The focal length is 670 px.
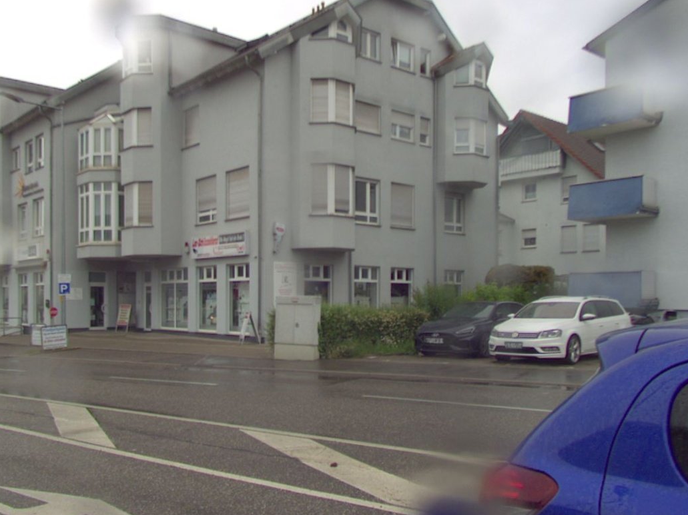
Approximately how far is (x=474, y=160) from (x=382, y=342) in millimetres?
12254

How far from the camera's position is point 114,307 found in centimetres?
2883

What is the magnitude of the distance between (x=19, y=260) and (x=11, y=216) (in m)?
2.85

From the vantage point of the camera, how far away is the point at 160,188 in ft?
82.3

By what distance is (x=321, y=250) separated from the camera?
23.1 m

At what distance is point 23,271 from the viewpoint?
29731 millimetres

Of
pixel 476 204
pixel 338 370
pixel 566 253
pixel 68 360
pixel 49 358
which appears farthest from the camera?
pixel 566 253

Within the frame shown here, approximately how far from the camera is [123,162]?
25612mm

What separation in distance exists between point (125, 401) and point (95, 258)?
57.7ft

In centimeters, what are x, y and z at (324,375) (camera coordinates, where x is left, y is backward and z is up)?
(41, -1384, -240)

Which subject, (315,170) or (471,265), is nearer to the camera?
(315,170)

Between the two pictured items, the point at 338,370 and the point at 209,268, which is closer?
the point at 338,370

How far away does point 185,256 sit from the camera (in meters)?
25.4

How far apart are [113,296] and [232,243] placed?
9.10m

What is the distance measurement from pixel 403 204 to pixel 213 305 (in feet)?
27.9

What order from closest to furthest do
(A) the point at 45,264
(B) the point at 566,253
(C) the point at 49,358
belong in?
(C) the point at 49,358 → (A) the point at 45,264 → (B) the point at 566,253

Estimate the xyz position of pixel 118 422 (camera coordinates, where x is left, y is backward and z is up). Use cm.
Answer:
(1001, -2836, -715)

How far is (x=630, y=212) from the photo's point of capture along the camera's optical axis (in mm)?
20321

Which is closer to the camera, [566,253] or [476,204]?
[476,204]

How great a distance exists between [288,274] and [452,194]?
32.6ft

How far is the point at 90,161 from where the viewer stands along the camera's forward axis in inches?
1040

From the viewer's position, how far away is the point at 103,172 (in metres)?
26.3

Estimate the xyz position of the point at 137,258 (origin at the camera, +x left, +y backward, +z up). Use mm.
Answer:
(8259, -25935, -26)
